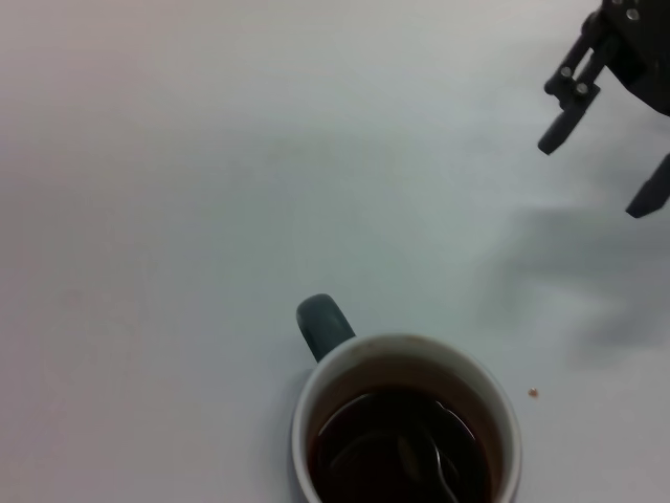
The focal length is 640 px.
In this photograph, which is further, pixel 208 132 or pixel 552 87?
pixel 208 132

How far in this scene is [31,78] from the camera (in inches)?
17.27

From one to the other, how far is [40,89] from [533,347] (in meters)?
0.354

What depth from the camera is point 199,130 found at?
40.9 centimetres

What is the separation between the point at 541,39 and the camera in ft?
1.401

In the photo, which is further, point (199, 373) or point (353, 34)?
point (353, 34)

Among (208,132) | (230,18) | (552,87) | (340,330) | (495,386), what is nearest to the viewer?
(495,386)

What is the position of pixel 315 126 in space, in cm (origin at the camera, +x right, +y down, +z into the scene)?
(-0.8, -8.1, 40.4)

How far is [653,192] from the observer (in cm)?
27.5

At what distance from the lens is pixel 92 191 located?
1.282 ft

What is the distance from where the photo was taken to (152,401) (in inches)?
12.83

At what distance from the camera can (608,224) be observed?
0.358 m

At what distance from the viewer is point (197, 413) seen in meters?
0.321

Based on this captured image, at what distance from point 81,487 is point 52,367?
66 mm

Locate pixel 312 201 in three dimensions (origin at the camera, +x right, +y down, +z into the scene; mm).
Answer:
(-9, -31, 377)

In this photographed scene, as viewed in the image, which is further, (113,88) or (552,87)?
(113,88)

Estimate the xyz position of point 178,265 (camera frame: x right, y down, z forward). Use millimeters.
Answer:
(-85, 6, 363)

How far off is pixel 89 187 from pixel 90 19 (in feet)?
0.485

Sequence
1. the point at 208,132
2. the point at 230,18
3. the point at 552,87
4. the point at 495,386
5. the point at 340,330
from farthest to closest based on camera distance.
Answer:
the point at 230,18, the point at 208,132, the point at 340,330, the point at 552,87, the point at 495,386

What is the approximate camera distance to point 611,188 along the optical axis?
14.52 inches

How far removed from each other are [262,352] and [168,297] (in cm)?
6.4

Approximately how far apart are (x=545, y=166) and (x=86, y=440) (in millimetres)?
293

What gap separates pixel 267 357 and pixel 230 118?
0.165 m
